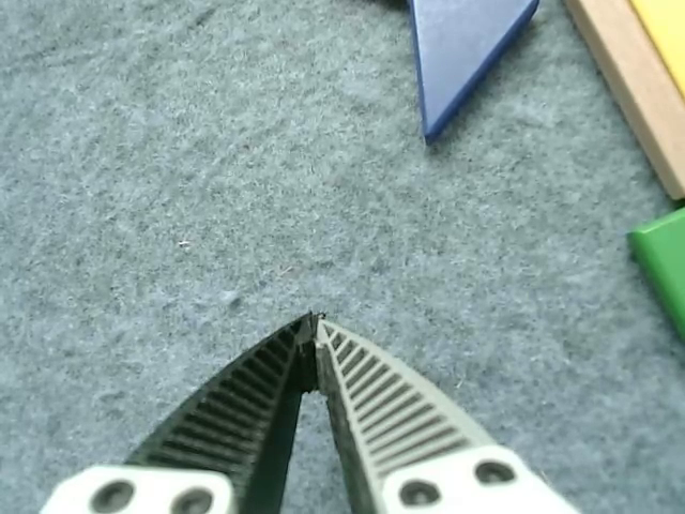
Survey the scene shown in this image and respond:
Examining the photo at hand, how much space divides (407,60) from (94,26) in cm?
11.4

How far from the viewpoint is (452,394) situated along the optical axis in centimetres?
13.1

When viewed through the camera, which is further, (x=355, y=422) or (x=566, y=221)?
(x=566, y=221)

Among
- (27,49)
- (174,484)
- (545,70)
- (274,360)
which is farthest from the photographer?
(27,49)

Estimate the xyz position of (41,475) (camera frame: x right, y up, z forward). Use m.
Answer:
(-0.102, -0.074, 0.164)

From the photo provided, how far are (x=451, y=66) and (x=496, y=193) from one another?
3.8cm

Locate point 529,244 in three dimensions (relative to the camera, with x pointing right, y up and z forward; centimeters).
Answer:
(5.0, 0.3, 13.0)

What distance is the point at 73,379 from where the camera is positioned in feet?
0.54

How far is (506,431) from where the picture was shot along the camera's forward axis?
0.419 feet

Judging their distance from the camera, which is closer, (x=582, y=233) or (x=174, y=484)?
(x=174, y=484)

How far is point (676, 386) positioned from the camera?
0.12m

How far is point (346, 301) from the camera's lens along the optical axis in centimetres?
14.2

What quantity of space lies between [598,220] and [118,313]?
0.486ft

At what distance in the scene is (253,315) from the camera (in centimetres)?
14.9

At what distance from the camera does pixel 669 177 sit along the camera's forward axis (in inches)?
4.69

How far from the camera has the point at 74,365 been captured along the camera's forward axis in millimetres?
164

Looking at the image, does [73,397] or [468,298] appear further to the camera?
[73,397]

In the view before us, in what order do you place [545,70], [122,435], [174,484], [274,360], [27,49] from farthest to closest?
[27,49] → [122,435] → [545,70] → [274,360] → [174,484]

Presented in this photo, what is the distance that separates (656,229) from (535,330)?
0.04 m

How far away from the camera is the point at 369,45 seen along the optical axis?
0.479 ft

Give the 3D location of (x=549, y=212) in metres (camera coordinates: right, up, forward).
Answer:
(0.056, 0.012, 0.130)

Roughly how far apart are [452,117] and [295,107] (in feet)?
0.16
